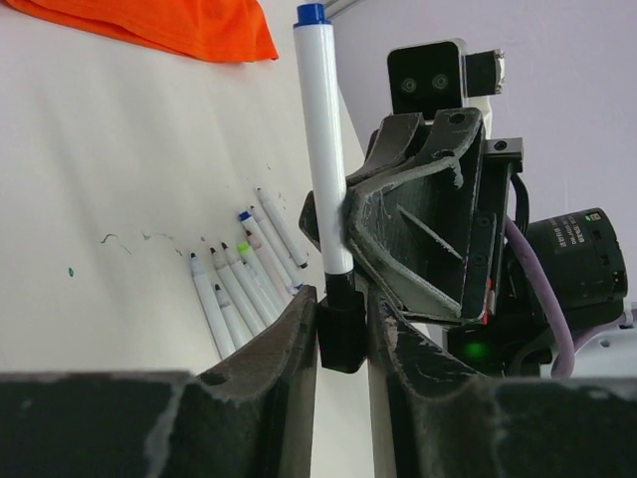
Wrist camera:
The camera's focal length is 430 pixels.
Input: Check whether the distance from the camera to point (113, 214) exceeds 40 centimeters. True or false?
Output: false
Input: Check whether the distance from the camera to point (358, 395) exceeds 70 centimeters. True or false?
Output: false
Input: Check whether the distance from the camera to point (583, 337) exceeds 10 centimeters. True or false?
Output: true
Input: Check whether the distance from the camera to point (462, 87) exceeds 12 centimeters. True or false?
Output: true
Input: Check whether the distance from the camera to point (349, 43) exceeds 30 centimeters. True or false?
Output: true
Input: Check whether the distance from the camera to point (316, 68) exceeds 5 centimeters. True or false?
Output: true
